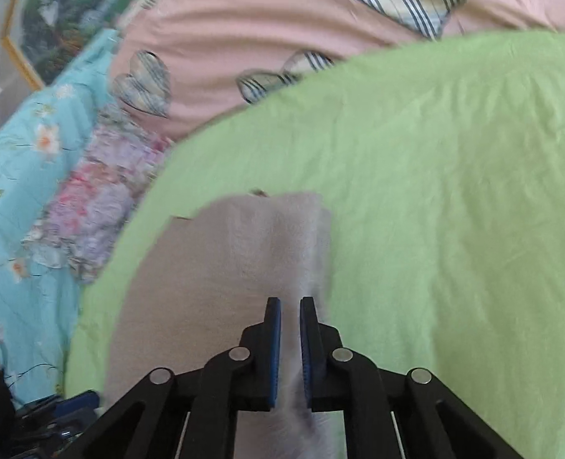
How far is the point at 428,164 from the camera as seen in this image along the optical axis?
23.1 cm

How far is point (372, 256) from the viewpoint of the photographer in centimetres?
20.5

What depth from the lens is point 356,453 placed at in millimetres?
40

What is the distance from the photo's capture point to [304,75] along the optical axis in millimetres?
428

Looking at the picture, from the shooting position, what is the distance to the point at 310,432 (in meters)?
0.10

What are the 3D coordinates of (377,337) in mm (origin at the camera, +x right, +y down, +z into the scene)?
(67, 76, 163)

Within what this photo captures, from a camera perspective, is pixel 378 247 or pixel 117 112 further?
pixel 117 112

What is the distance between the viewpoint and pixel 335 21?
13.14 inches

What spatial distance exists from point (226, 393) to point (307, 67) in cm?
51.1

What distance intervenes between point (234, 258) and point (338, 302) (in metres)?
0.09

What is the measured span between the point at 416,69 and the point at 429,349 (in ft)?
1.23

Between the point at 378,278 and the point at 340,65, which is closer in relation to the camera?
the point at 378,278

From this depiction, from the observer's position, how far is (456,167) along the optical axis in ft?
0.68

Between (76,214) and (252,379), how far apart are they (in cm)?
63.8

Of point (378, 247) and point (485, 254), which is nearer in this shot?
point (485, 254)

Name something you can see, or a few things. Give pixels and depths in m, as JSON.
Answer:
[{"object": "garment", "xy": [216, 280], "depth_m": 0.191}]

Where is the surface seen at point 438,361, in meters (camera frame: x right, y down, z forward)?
(0.102, 0.085, 0.130)

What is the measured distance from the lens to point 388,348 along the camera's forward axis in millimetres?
154
